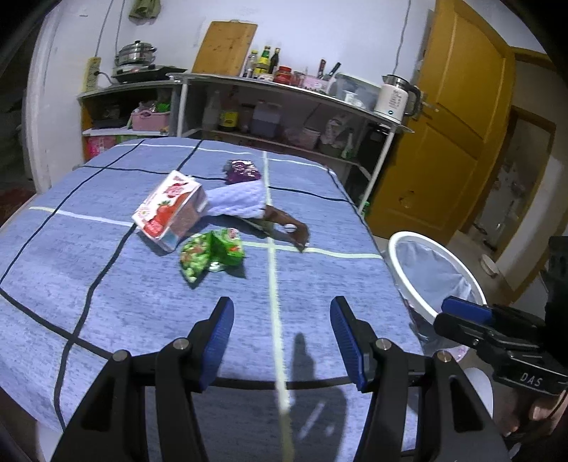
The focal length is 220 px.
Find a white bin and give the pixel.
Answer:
(408, 275)

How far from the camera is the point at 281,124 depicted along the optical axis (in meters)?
1.179

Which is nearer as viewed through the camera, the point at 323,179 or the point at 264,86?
the point at 323,179

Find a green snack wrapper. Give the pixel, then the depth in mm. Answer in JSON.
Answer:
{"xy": [211, 254], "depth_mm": 187}

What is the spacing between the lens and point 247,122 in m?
1.133

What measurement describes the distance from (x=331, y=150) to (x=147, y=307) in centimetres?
126.2

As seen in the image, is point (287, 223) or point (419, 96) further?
point (419, 96)

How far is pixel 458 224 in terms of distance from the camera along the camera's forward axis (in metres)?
1.258

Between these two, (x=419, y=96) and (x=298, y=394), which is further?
(x=419, y=96)

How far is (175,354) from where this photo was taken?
0.066 m

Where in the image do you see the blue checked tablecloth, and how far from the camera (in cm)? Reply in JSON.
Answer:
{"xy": [141, 295], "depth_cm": 15.8}

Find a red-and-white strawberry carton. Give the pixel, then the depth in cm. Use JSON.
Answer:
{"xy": [168, 210], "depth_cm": 19.0}

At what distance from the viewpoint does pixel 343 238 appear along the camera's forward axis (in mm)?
295

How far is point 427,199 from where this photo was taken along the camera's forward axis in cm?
117.1

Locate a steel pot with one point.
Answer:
[135, 55]

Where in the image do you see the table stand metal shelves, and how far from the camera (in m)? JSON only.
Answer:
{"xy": [285, 89], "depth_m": 0.794}

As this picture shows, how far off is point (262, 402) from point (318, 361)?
56mm

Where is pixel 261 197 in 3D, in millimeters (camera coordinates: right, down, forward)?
(-21, -53, 239)

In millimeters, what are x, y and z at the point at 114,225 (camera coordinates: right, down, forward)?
(-200, -23, 207)

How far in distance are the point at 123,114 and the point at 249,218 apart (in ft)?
4.161

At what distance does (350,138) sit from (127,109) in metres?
1.322

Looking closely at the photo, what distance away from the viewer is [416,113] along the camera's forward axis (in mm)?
778

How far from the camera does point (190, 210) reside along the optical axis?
0.664ft
